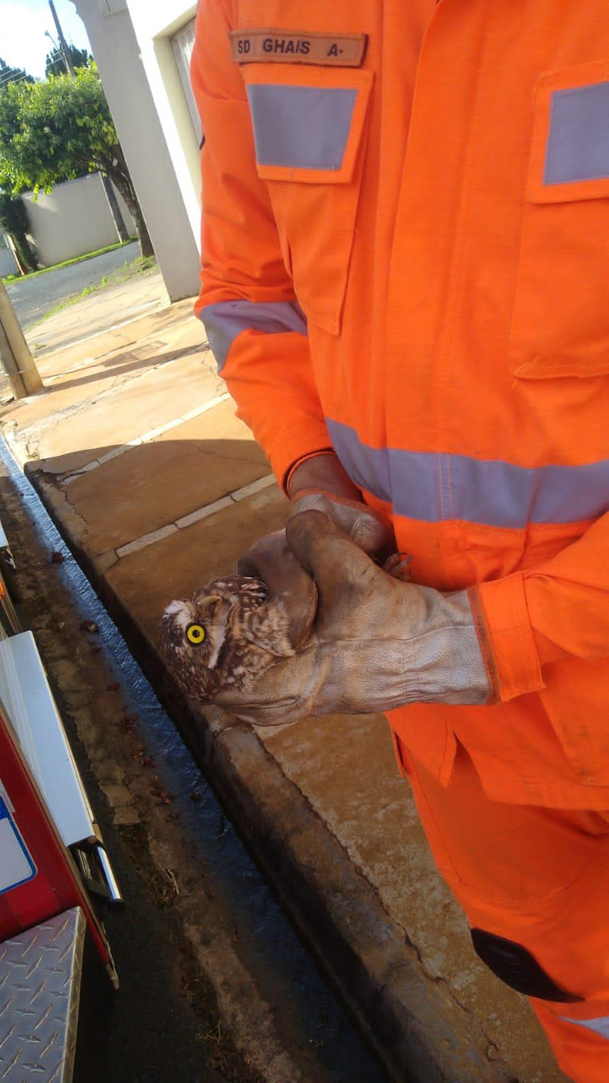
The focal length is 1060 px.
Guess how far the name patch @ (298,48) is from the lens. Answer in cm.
approx. 80.2 centimetres
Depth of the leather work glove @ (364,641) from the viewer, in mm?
approx. 843 millimetres
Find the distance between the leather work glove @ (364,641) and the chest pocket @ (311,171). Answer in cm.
approx. 36.5 centimetres
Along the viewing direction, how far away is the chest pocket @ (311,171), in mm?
approx. 811 millimetres
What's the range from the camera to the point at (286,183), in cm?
approx. 84.0 centimetres
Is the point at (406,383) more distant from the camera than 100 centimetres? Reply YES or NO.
NO
